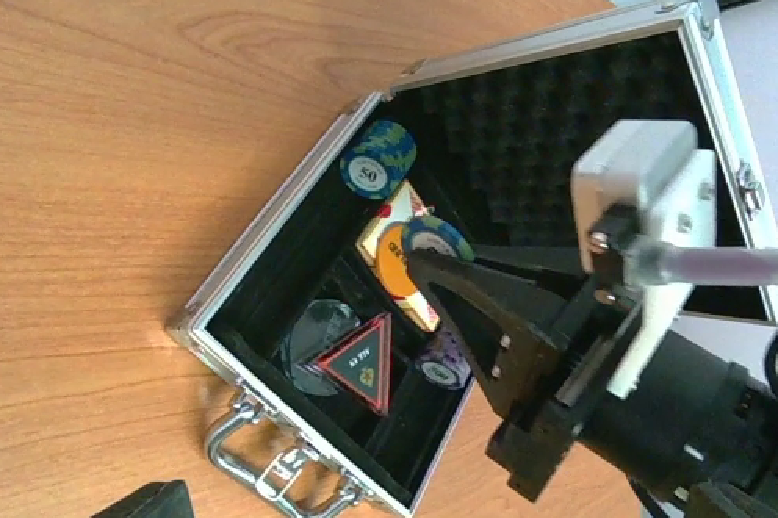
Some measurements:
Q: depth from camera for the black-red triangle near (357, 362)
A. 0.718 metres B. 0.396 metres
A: B
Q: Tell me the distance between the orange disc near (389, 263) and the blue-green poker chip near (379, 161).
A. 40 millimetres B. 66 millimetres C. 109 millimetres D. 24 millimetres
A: B
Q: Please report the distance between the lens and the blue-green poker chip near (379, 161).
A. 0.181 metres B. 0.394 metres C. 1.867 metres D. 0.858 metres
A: B
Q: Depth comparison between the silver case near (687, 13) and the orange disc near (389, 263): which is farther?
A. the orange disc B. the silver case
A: A
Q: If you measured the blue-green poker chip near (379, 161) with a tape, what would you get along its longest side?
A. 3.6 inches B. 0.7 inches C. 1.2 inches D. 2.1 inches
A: D
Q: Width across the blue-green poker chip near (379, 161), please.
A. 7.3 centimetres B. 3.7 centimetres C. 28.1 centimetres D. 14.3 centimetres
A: B
